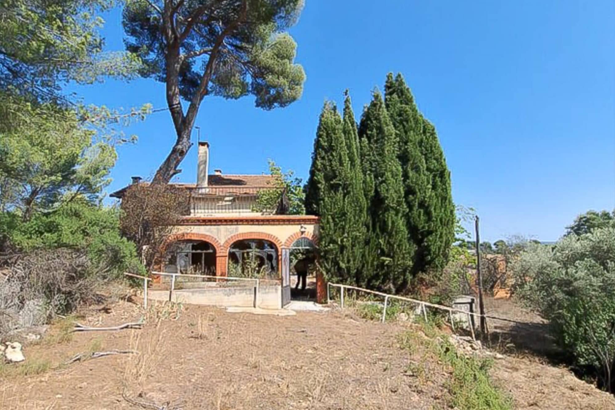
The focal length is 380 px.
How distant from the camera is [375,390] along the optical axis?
5570 millimetres

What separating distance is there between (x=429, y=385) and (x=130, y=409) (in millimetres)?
4276

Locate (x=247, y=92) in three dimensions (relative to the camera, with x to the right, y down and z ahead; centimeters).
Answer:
(-313, -585, 2007)

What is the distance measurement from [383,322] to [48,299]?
8.95 meters

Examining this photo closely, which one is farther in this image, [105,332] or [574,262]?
[574,262]

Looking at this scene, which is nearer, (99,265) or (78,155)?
(99,265)

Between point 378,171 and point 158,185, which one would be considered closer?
point 158,185

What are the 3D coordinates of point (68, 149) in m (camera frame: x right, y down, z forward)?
(-6.53, -1.50, 10.48)

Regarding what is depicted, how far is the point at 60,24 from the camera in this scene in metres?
7.10

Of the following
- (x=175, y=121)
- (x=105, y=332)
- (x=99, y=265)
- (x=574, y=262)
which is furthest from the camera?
(x=175, y=121)

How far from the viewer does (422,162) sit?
16210 mm

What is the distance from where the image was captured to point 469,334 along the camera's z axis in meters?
14.4

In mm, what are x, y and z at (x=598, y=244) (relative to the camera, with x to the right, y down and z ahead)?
(9837, 1339, 12946)

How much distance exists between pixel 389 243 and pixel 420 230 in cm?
151

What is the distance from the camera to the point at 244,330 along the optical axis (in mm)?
9094

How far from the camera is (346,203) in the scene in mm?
15411

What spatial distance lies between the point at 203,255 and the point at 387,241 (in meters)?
7.53

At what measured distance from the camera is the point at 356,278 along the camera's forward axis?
15368 millimetres

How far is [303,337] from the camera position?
8.86 metres

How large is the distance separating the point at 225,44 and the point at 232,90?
2.23 m

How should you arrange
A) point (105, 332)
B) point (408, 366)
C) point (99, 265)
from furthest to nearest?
1. point (99, 265)
2. point (105, 332)
3. point (408, 366)

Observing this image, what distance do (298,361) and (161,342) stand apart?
2.71 m

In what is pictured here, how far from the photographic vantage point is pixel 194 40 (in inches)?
766
